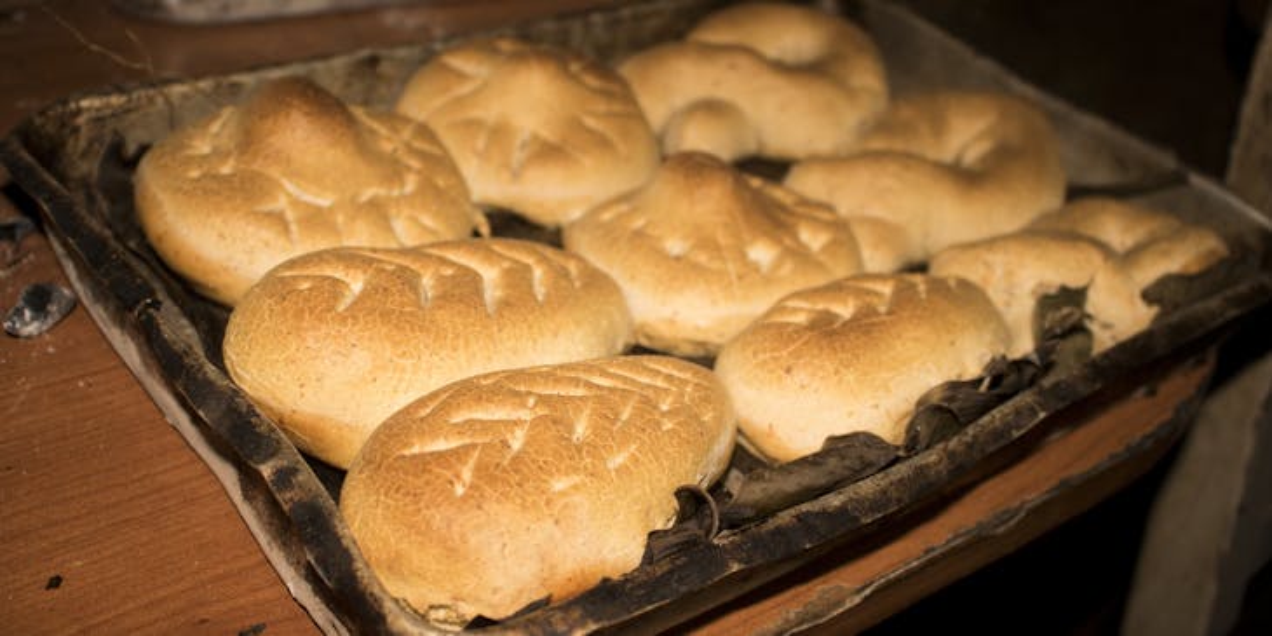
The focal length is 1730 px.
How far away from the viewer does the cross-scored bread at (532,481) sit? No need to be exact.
52 centimetres.
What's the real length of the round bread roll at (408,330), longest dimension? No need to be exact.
13 centimetres.
